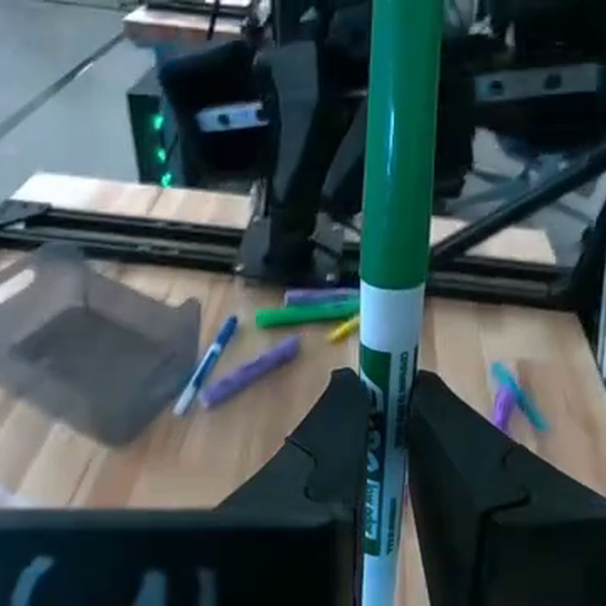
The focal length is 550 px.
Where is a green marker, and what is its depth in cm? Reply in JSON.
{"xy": [399, 221], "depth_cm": 8.9}
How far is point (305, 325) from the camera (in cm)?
61.7
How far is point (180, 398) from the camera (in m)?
0.515
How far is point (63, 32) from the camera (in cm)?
402.0
